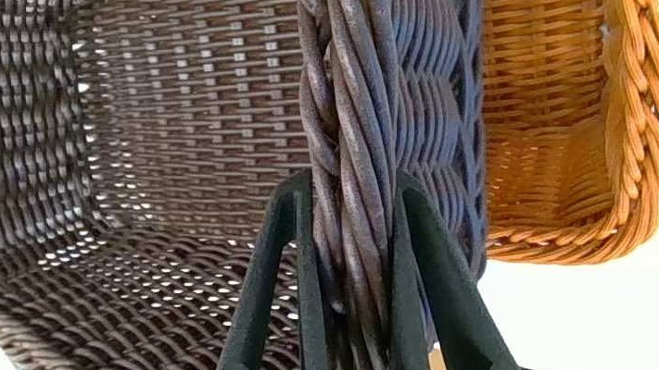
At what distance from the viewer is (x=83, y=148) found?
0.36m

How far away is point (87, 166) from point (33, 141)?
0.115 ft

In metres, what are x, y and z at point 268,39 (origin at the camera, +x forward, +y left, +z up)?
(0.309, 0.032, 0.074)

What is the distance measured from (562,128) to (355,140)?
7.83 inches

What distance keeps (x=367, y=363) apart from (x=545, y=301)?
0.781 feet

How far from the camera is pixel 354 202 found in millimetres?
123

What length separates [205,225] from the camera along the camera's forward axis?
33.7 centimetres

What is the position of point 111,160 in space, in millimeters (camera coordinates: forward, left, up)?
(361, 134, 15)

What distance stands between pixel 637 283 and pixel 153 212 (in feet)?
0.88

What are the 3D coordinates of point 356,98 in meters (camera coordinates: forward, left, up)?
(0.122, -0.005, 0.017)

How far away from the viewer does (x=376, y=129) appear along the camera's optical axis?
0.12 m

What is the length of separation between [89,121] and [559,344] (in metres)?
0.30

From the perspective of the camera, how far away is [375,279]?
12.4cm

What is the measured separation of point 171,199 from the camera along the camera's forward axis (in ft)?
1.13

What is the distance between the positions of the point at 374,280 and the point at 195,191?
23.2 centimetres

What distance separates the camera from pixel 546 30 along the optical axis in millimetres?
287

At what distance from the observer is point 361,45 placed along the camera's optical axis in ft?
0.40

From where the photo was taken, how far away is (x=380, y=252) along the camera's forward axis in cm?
12.5
